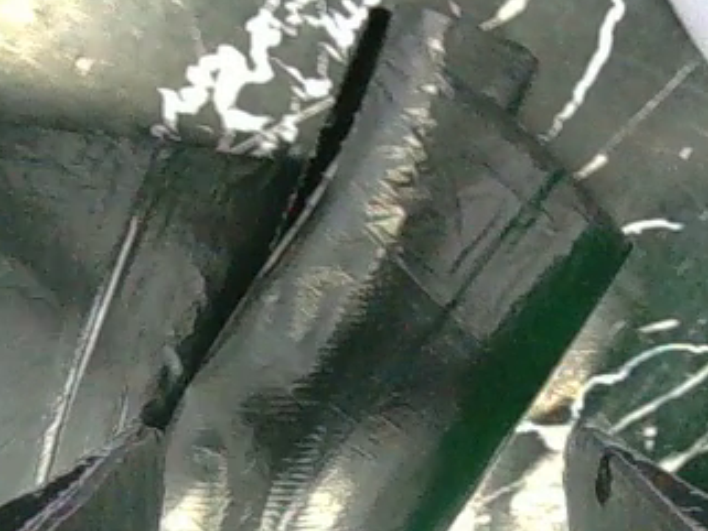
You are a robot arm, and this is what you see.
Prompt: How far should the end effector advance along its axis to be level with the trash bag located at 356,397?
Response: 1.1 cm

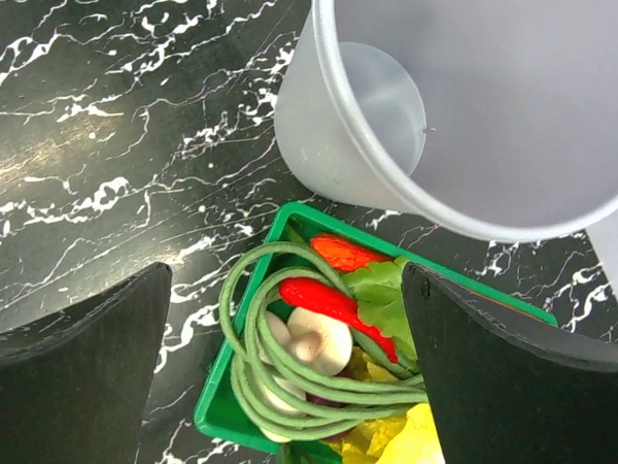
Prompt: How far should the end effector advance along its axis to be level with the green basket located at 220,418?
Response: 3.0 cm

